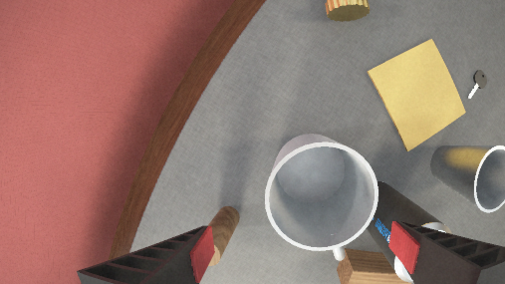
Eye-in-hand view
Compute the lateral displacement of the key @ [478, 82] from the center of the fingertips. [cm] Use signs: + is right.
25.7
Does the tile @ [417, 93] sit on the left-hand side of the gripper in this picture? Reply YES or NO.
NO.
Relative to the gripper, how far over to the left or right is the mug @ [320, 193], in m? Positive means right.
0.030
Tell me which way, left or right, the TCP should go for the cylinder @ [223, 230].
left
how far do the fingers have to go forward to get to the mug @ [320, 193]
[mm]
145
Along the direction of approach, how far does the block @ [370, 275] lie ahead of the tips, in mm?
96
